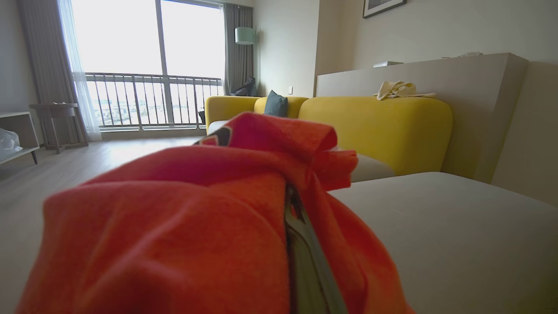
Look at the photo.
Input: Along the viewing direction, how far away is the seat at (457, 235)?
Output: ~0.46 metres
Input: Which one is more in the foreground, point (46, 101) or point (489, 55)?
Output: point (489, 55)
Input: In terms of distance from the camera, does point (359, 29) exceed point (46, 153)?
Output: no
